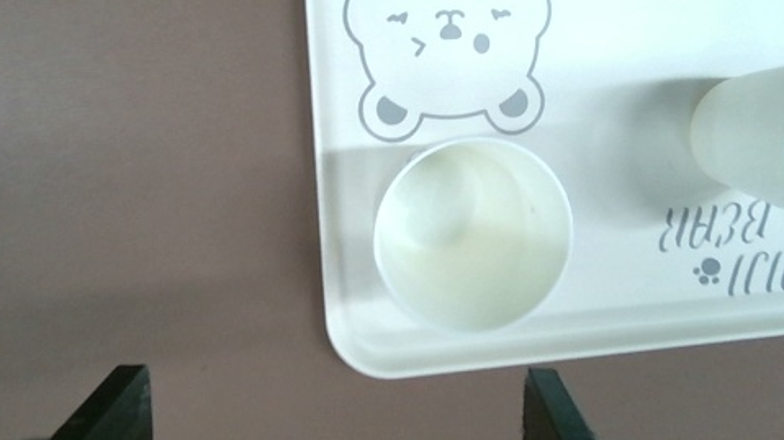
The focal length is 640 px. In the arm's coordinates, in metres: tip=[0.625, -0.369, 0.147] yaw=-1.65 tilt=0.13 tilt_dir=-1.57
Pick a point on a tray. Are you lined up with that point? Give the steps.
Tray: at (562, 36)
Spot straight below the gripper: (317, 264)
Error right in the picture: about 0.125 m
Error up in the picture: about 0.110 m
Picture right, in the arm's axes = (cos(yaw), sin(yaw)) = (cos(-1.65), sin(-1.65)) = (-0.079, -0.997)
Picture up, in the arm's axes = (-sin(yaw), cos(yaw)) = (0.997, -0.079)
Move = error right * picture right + error up * picture up = 0.125 * (-0.079, -0.997) + 0.110 * (0.997, -0.079) = (0.100, -0.133) m
Goal = tip + move = (0.625, -0.369) + (0.100, -0.133) = (0.725, -0.502) m
Length of the move = sqrt(0.100^2 + (-0.133)^2) = 0.166 m
Lined up (within 0.02 m)? 0.166 >= 0.02, so no
